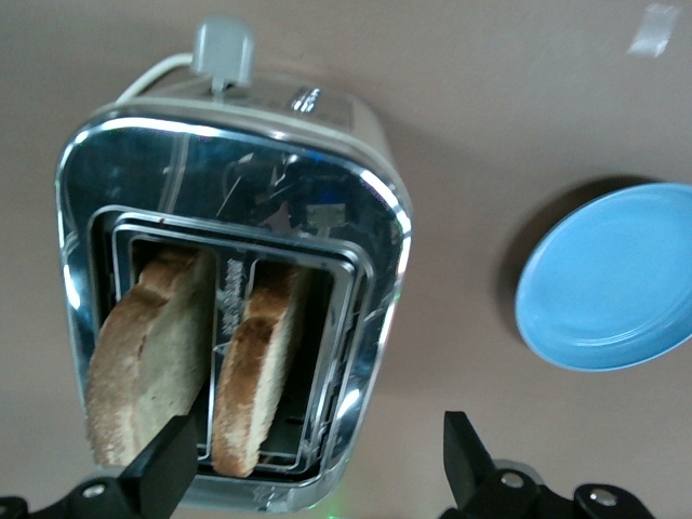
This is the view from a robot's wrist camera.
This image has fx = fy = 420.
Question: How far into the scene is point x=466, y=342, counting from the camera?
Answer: 43.5 centimeters

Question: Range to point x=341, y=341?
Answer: 20.3 centimeters

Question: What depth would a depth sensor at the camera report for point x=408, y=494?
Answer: 55.9 centimeters

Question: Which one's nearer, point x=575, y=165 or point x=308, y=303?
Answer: Point x=308, y=303

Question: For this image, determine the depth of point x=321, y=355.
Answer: 20.9 centimeters

